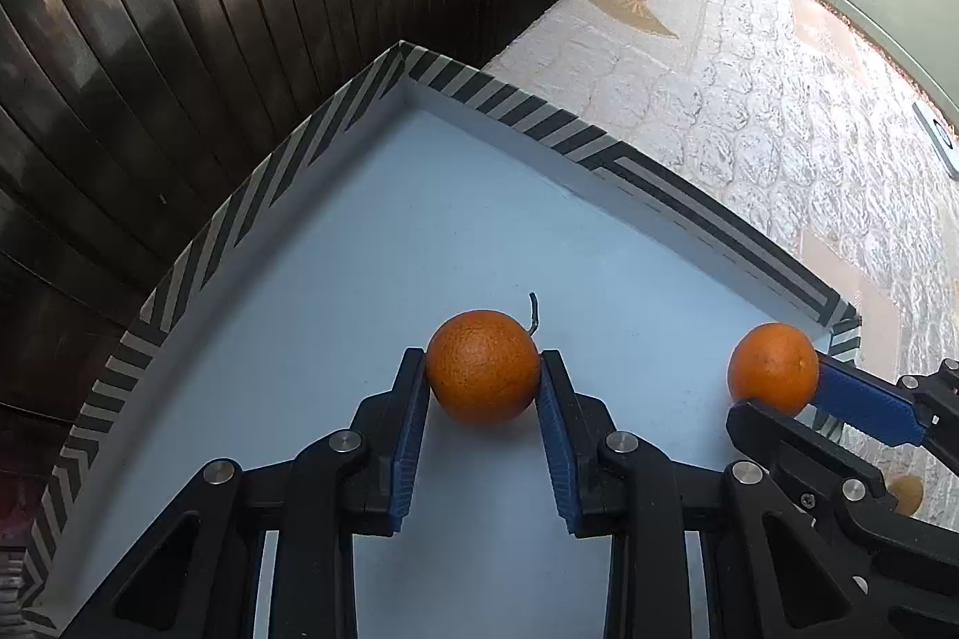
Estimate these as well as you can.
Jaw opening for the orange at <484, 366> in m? around 0.030 metres
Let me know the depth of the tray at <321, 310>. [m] around 0.147 metres
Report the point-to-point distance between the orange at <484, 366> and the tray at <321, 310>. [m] around 0.075 metres
